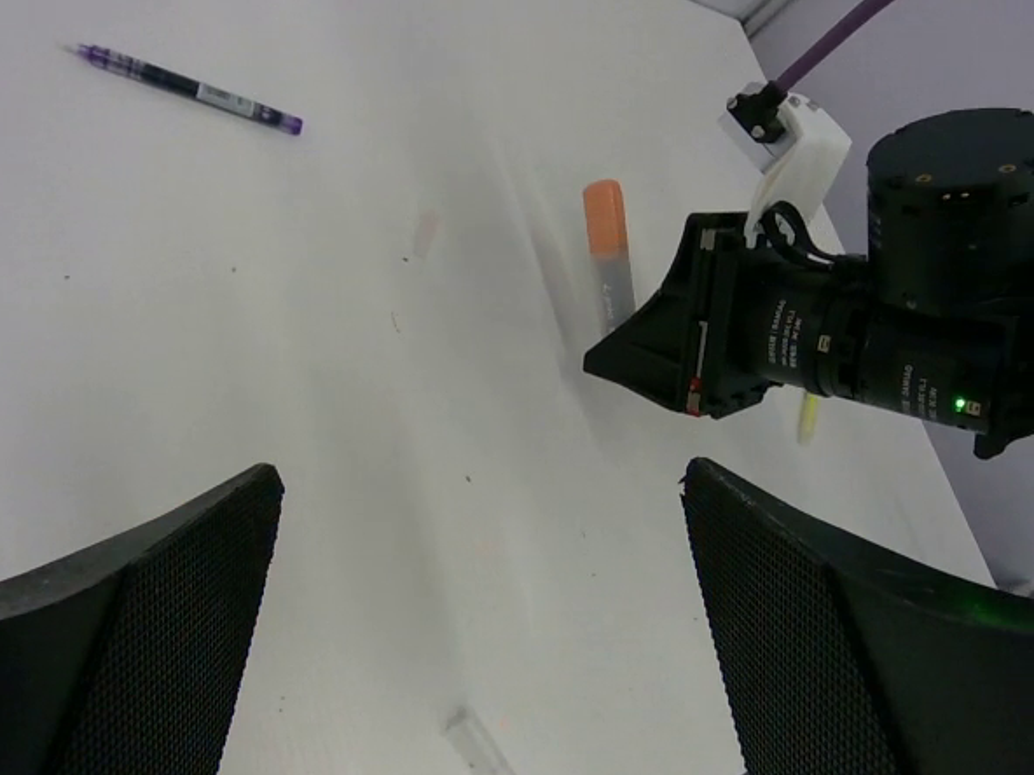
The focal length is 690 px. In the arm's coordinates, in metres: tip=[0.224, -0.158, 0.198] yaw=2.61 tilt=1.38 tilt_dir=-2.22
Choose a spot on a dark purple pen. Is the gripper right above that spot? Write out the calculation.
Dark purple pen: at (100, 56)
Going straight down, the gripper lands at: (249, 603)
Gap right in the picture ≈ -0.118 m
Gap up in the picture ≈ 0.260 m
Picture right, in the arm's axes = (cos(yaw), sin(yaw)) = (cos(2.61), sin(2.61)) = (-0.862, 0.507)
Picture up, in the arm's axes = (-sin(yaw), cos(yaw)) = (-0.507, -0.862)
Move = gap right · picture right + gap up · picture up = -0.118 · (-0.862, 0.507) + 0.260 · (-0.507, -0.862) = (-0.030, -0.284) m
New position = tip + move = (0.224, -0.158) + (-0.030, -0.284) = (0.194, -0.442) m
Distance to move = √((-0.030)² + (-0.284)²) = 0.286 m
Lined up (within 0.02 m)? 0.286 ≥ 0.02, so no
